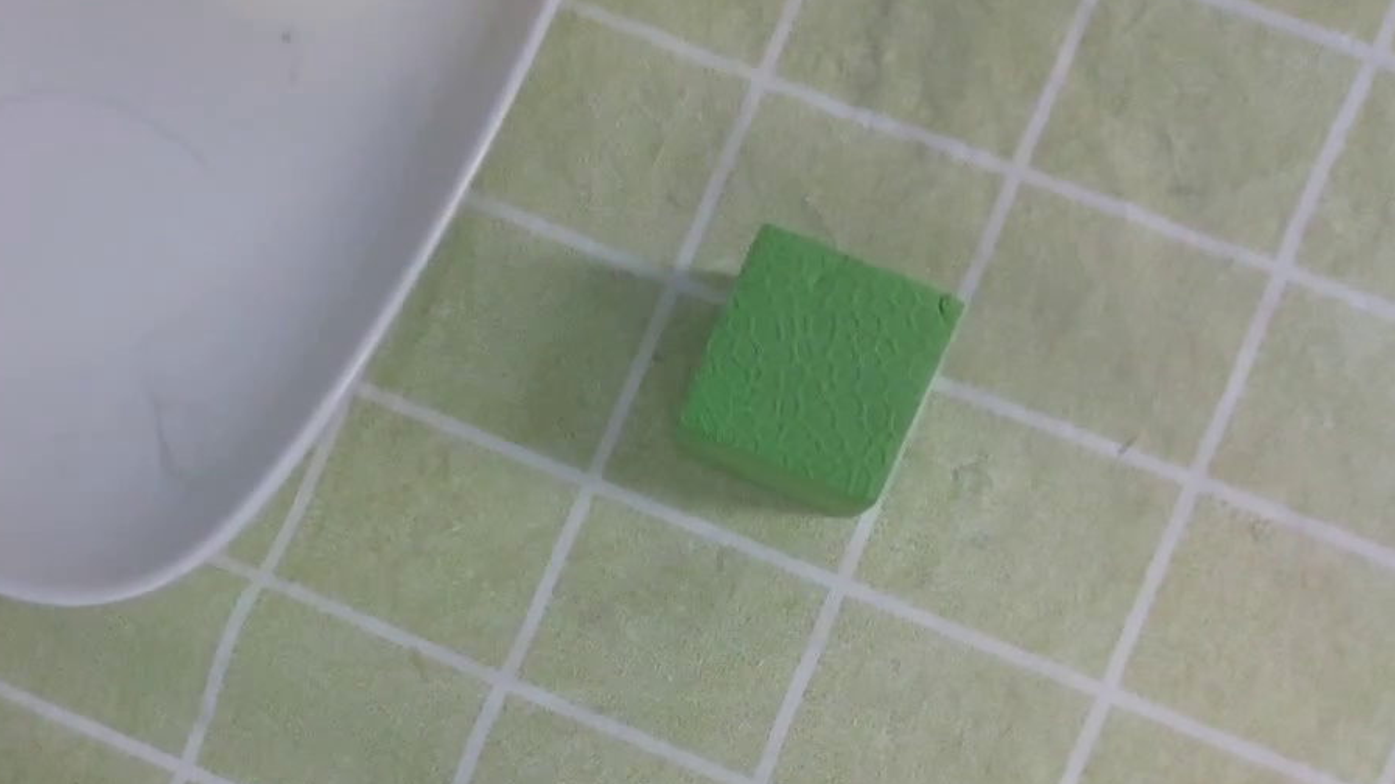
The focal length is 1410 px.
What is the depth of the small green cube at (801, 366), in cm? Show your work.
Real size: about 3.4 cm
Edge pixels: (715, 330), (915, 415)
Size in pixels = sqrt((915 - 715)^2 + (415 - 330)^2) = 217 px
Depth = focal length * real size / size in pixels = 1410 * 3.4 / 217 = 22.1 cm
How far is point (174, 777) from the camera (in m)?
0.26
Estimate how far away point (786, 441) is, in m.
0.22
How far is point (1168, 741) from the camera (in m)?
0.25
